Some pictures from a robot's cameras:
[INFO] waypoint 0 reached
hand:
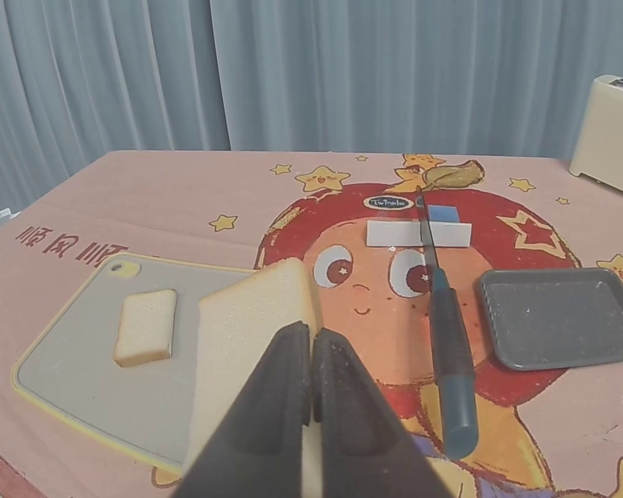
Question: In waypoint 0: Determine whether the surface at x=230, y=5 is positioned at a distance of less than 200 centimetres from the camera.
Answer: yes

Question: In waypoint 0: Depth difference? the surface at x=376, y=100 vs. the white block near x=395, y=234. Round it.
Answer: 58 centimetres

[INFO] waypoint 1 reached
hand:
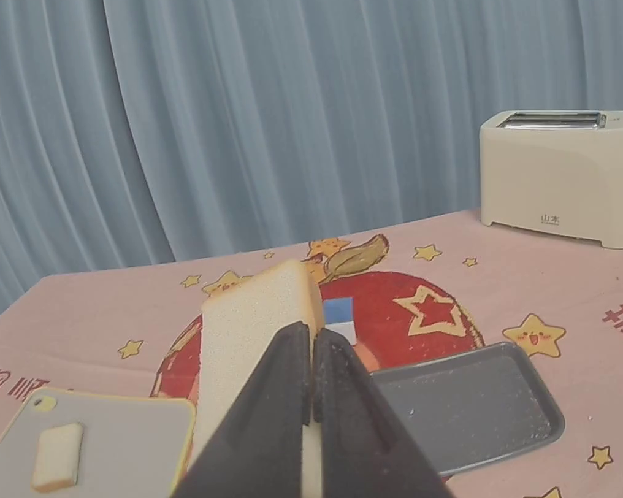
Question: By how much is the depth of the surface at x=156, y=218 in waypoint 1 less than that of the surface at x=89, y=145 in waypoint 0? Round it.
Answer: 20 centimetres

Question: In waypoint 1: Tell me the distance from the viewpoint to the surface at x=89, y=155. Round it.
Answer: 99 centimetres

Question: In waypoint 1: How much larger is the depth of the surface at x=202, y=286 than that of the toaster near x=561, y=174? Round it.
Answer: 17 centimetres

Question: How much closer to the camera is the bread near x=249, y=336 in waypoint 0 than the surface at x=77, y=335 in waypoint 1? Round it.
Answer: 34 centimetres

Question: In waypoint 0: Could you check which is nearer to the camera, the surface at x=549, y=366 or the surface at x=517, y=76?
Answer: the surface at x=549, y=366

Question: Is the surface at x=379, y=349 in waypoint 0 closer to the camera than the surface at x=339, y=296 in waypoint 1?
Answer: yes

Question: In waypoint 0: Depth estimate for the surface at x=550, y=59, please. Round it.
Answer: 73 centimetres

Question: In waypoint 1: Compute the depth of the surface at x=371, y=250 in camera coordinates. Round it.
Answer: 51 centimetres

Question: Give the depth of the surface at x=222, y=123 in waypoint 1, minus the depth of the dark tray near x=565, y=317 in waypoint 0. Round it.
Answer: 71 centimetres

